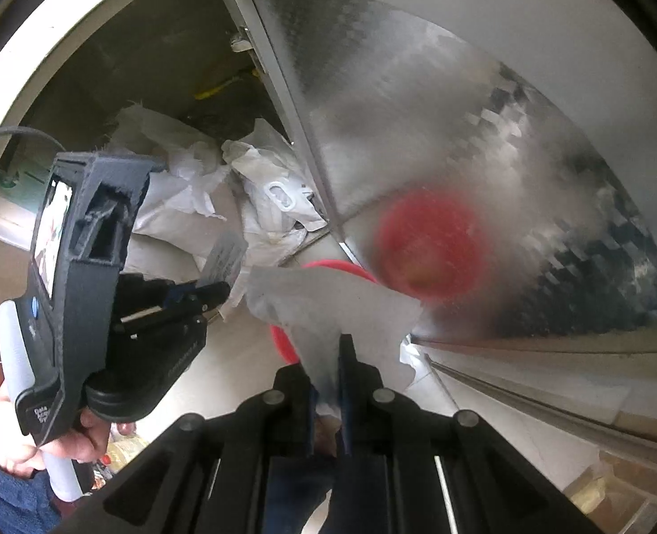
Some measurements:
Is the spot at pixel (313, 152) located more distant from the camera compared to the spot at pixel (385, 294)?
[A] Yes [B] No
[A] Yes
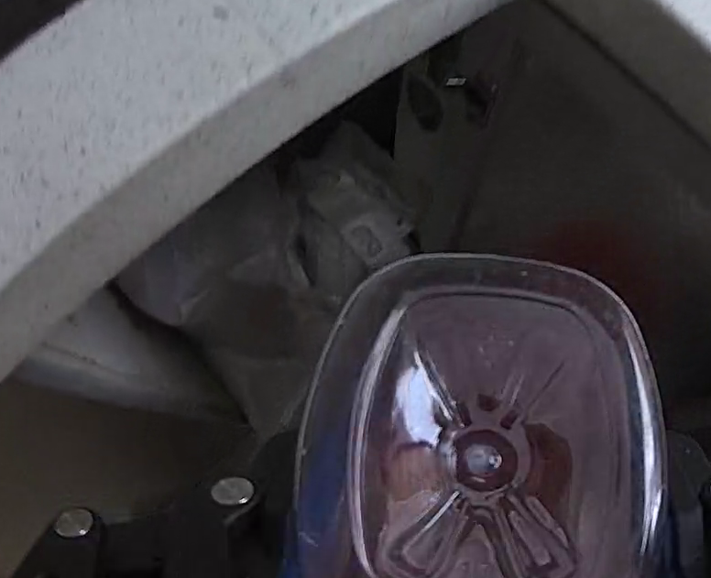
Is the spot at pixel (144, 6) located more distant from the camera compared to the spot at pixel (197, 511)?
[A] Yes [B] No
[A] Yes
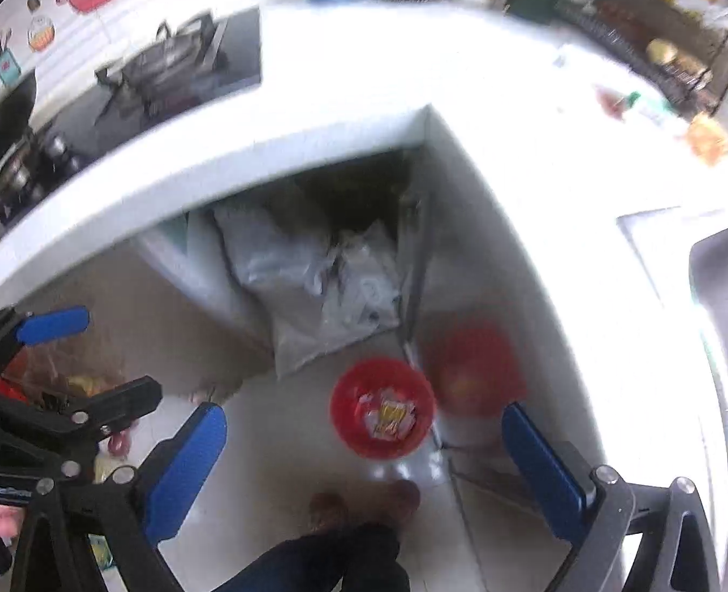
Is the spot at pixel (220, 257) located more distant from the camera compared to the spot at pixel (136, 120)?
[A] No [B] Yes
[B] Yes
